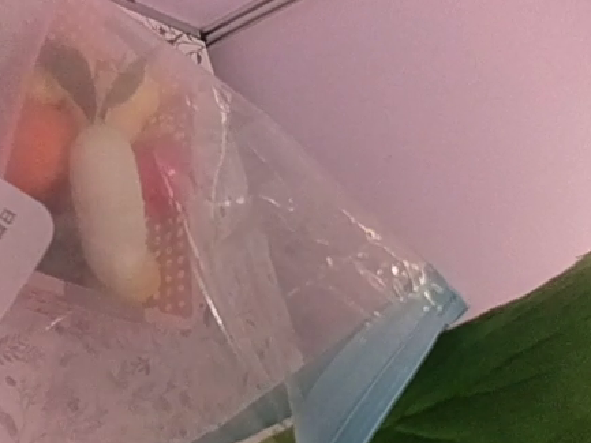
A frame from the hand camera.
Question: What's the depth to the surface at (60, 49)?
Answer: 39.3 centimetres

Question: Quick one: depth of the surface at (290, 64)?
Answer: 78.7 centimetres

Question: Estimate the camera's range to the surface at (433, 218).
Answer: 71.1 centimetres

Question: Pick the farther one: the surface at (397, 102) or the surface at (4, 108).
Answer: the surface at (397, 102)

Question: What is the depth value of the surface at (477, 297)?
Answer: 69.2 centimetres

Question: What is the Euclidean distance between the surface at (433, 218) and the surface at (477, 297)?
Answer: 14.5 centimetres

